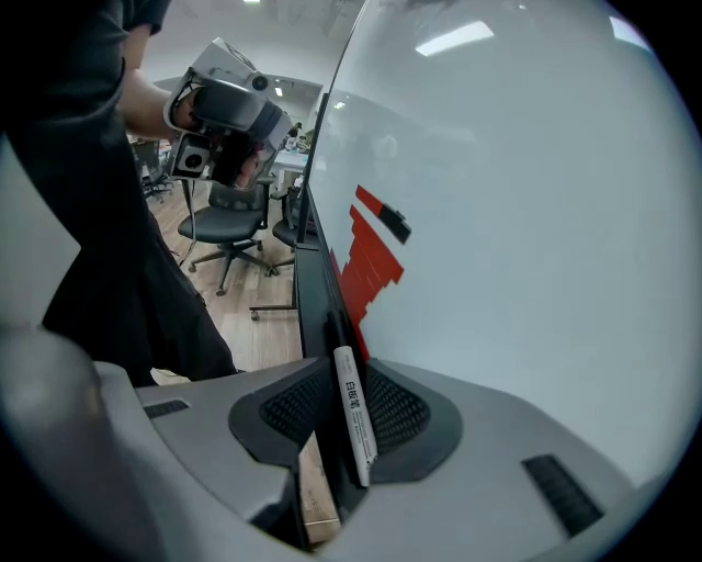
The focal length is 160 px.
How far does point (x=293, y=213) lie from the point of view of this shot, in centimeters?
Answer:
115.4 centimeters
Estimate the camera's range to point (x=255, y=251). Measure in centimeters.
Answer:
124.6 centimeters
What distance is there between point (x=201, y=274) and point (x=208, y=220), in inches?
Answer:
18.0 inches
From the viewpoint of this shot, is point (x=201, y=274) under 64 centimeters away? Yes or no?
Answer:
no
